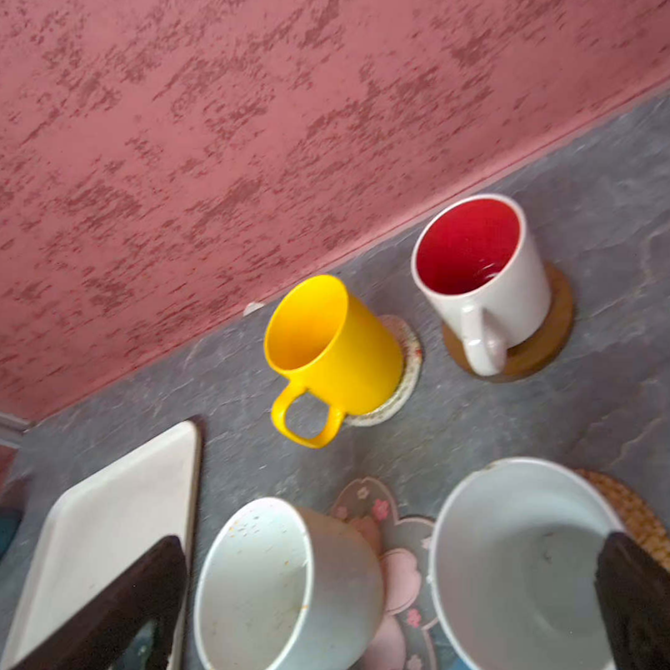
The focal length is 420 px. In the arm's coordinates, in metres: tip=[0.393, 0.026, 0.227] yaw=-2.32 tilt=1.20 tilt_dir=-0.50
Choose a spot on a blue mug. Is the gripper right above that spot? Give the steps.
Blue mug: pixel (519, 581)
Going straight down, the gripper lands at: (576, 622)
Gap right in the image ≈ -0.024 m
Gap up in the image ≈ 0.019 m
Image right, in the arm's axes = (cos(yaw), sin(yaw)) = (cos(-2.32), sin(-2.32)) = (-0.681, -0.732)
Image up, in the arm's axes = (-sin(yaw), cos(yaw)) = (0.732, -0.681)
Move = gap right × image right + gap up × image up = -0.024 × (-0.681, -0.732) + 0.019 × (0.732, -0.681) = (0.030, 0.005) m
Target = tip + move = (0.393, 0.026) + (0.030, 0.005) = (0.423, 0.031) m
Length of the move = √(0.030² + 0.005²) = 0.030 m
Lined up (within 0.02 m)? 0.030 ≥ 0.02, so no
